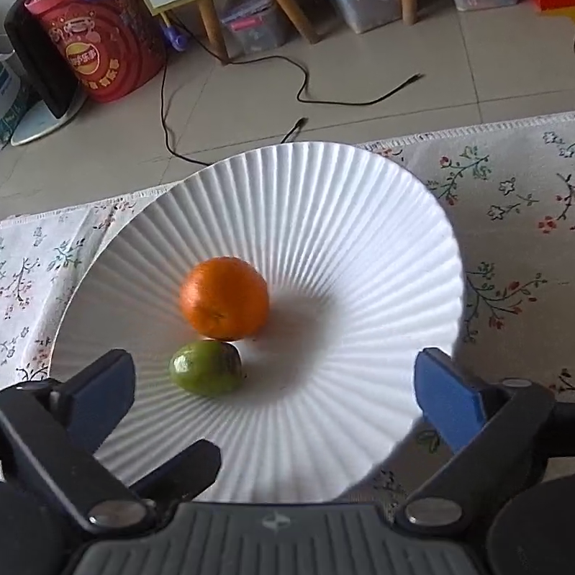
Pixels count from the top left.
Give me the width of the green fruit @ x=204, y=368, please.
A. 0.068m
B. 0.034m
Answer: B
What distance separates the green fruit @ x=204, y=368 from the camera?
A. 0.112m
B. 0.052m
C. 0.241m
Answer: C
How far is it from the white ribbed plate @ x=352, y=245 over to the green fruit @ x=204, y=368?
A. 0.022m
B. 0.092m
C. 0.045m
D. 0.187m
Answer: B
